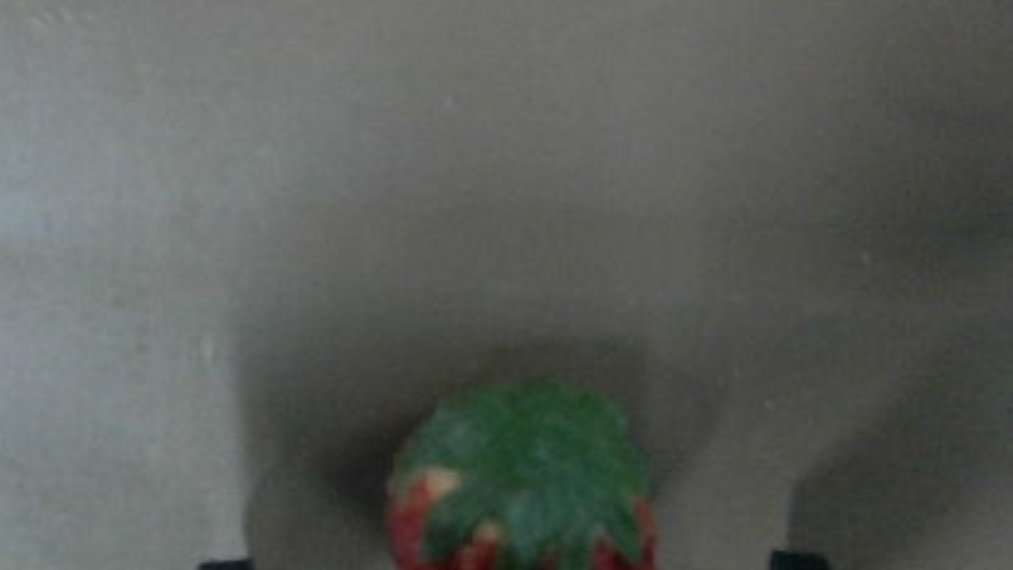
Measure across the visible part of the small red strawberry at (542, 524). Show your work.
Real size ~ 2.9 cm
Endpoints: (388, 538), (648, 515)
Apparent size = sqrt((648 - 388)**2 + (538 - 515)**2) = 261 px
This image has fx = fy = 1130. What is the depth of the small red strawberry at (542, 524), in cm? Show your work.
Depth = focal length * real size / apparent size = 1130 * 2.9 / 261 = 12.6 cm
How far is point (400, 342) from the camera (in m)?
0.141
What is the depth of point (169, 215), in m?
0.136
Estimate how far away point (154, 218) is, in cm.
13.6
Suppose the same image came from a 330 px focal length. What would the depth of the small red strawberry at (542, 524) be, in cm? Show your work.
Depth = focal length * real size / apparent size = 330 * 2.9 / 261 = 3.7 cm
